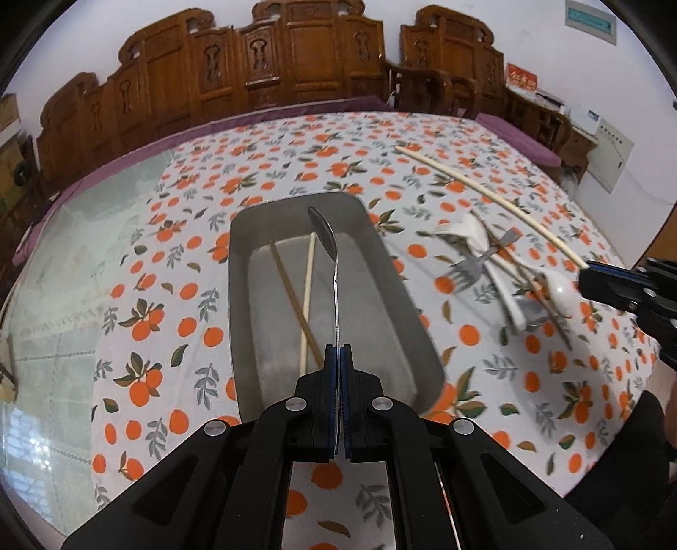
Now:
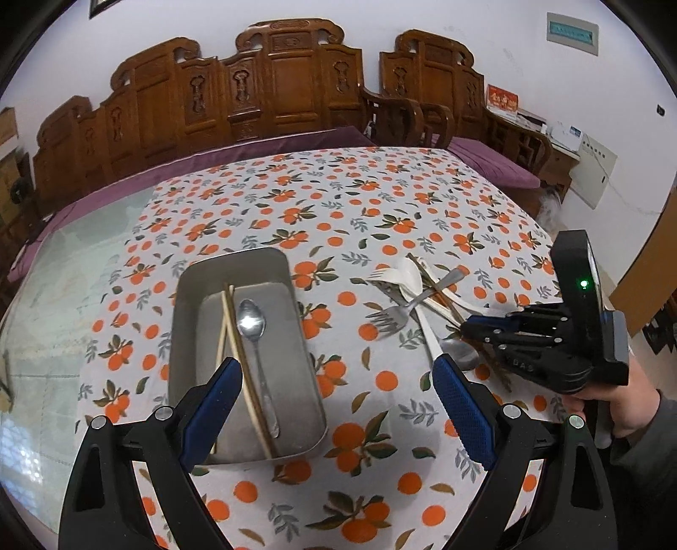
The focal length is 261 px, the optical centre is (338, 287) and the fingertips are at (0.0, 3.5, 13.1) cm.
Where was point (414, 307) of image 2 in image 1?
[484, 262]
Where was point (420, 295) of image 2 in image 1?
[488, 251]
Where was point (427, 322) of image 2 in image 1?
[498, 277]
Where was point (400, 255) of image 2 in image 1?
[459, 212]
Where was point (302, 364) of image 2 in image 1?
[384, 318]
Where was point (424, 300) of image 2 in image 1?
[491, 256]
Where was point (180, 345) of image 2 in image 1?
[238, 302]
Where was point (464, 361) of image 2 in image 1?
[537, 317]
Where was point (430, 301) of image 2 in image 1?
[498, 257]
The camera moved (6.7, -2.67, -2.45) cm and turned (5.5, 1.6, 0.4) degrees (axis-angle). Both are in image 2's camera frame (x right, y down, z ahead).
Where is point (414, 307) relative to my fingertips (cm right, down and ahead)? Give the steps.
Same point in image 1: (484, 262)
Lens distortion: too large to triangulate
Depth by eye ≈ 28.4 cm
Right of the camera ≈ 8.6 cm
Down from the camera ≈ 2.2 cm
Offset = (right, down, depth) − fingertips = (8.6, 2.2, 28.4) − (0.0, 3.5, 13.1) = (8.6, -1.3, 15.3) cm
If I closed now, would that point be between the fingertips? no
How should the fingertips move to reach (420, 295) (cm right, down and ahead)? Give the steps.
Same point in image 1: (488, 251)
Lens distortion: too large to triangulate
Depth by eye ≈ 28.6 cm
Right of the camera ≈ 9.4 cm
Down from the camera ≈ 0.9 cm
Offset = (right, down, depth) − fingertips = (9.4, 0.9, 28.6) − (0.0, 3.5, 13.1) = (9.4, -2.6, 15.5) cm
If I closed now, would that point be between the fingertips? no
